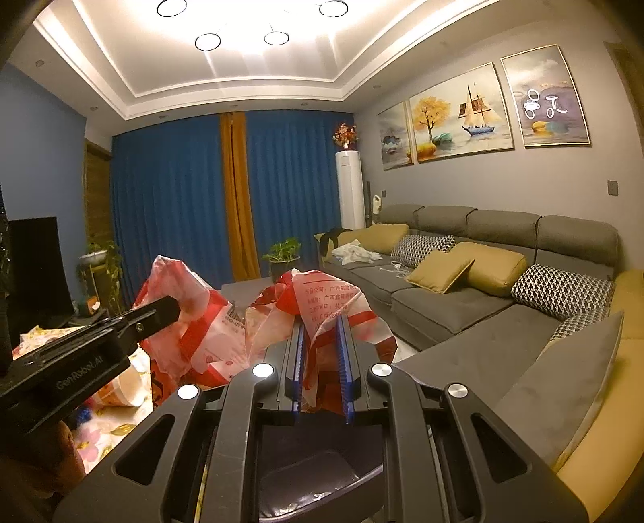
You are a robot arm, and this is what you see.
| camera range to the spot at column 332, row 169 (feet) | 10.9 |
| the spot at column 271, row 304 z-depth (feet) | 0.4 |
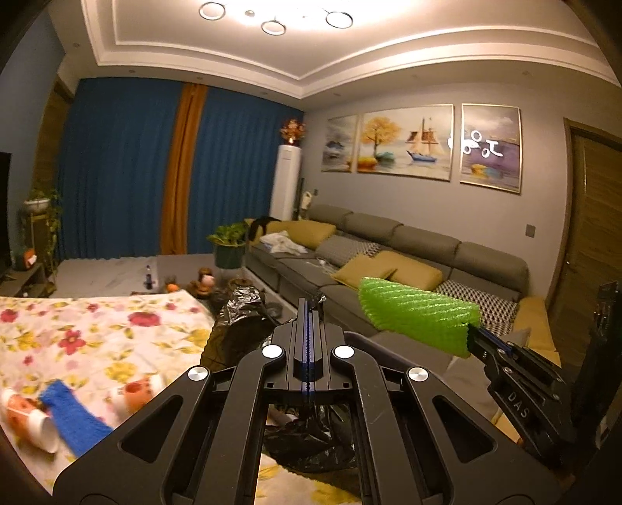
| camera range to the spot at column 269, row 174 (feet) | 10.9 |
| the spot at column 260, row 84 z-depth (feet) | 8.2 |
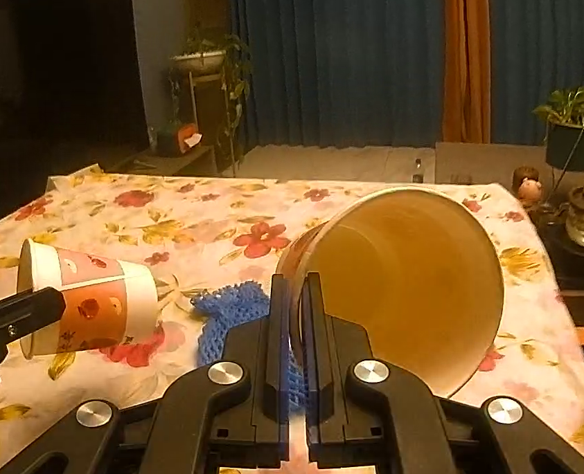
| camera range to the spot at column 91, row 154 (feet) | 5.3 |
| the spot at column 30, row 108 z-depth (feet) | 4.1 |
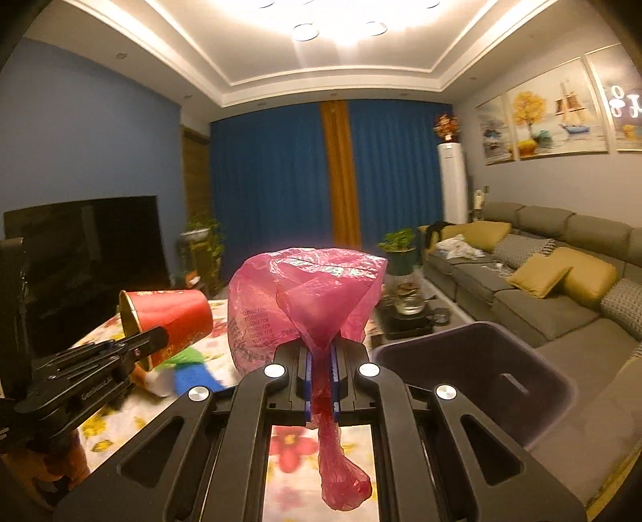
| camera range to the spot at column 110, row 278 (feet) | 3.8 |
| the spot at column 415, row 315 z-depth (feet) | 3.3 |
